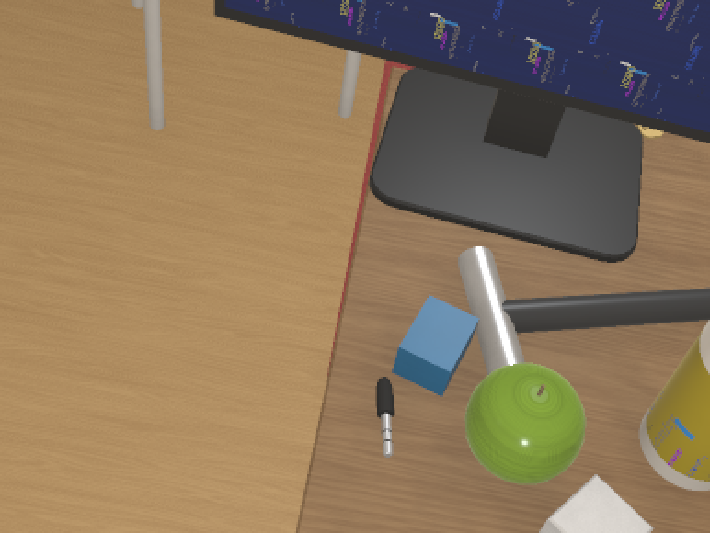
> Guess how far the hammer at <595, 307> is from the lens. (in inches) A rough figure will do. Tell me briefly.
Maybe 28 inches.
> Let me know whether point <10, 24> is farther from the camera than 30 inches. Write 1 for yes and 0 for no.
1
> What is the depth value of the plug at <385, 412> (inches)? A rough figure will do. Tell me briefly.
It's about 26 inches away.
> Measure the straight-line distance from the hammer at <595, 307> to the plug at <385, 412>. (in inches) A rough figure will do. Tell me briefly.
roughly 7 inches
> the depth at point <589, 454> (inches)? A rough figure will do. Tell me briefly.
Roughly 26 inches.
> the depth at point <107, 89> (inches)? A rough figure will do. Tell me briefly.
That's 80 inches.
